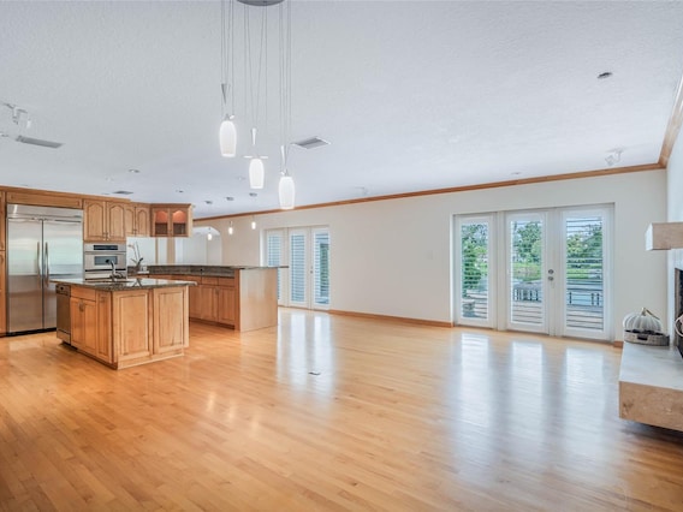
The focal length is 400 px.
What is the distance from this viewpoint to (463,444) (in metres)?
2.72

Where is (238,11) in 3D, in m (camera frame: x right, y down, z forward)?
(-0.50, -1.18, 1.91)

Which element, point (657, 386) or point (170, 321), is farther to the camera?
point (170, 321)

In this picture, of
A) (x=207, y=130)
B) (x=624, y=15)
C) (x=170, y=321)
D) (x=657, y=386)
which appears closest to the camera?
(x=624, y=15)

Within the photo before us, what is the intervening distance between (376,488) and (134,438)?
174 centimetres

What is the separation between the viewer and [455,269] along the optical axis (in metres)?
7.15

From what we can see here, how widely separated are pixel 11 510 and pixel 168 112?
2.76 metres

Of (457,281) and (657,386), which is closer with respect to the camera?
(657,386)

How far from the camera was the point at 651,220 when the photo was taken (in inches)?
213

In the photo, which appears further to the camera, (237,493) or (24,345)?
(24,345)

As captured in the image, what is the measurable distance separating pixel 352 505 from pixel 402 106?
2.73 meters

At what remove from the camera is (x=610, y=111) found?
3.35 m

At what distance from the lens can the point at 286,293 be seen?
972 cm

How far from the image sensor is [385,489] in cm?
218

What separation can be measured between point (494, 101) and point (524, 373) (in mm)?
2838

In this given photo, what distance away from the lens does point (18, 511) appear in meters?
1.95

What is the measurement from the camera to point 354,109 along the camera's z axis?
3214mm

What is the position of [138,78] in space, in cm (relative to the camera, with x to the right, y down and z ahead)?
(-134, -117, 259)

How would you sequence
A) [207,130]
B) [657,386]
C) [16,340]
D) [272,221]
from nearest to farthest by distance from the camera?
1. [657,386]
2. [207,130]
3. [16,340]
4. [272,221]

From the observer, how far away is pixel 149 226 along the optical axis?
337 inches

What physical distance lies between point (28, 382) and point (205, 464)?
2.74 m

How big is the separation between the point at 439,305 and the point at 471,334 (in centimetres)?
92

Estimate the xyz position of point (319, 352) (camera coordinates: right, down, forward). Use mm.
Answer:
(-295, 1259, 5191)
